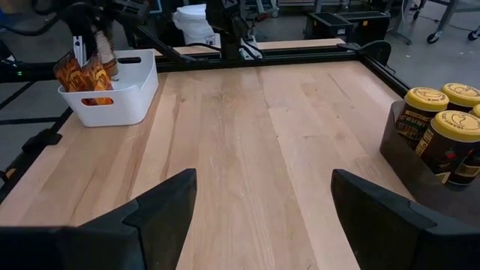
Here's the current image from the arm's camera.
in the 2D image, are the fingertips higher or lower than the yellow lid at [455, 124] Lower
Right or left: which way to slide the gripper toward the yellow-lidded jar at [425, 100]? Right
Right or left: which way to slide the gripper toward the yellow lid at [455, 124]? Right
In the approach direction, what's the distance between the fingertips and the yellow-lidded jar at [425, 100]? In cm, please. 21.9 cm
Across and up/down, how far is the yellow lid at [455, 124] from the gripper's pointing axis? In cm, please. 23.6 cm right / 2.9 cm down
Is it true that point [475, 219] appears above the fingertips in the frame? No
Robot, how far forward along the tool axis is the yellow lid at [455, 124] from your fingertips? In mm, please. 170 mm
